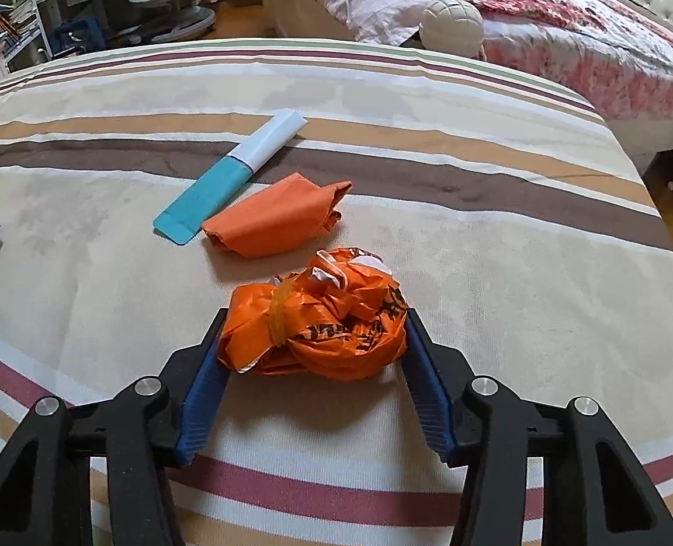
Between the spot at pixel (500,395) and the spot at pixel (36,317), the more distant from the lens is the spot at pixel (36,317).
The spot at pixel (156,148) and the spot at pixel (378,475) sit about 19.9 cm from each other.
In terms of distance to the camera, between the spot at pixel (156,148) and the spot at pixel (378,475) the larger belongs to the spot at pixel (156,148).
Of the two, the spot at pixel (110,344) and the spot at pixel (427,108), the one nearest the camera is the spot at pixel (110,344).
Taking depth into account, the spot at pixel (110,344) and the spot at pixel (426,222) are 14.4 cm apart.
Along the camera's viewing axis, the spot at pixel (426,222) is 15.9 cm out.
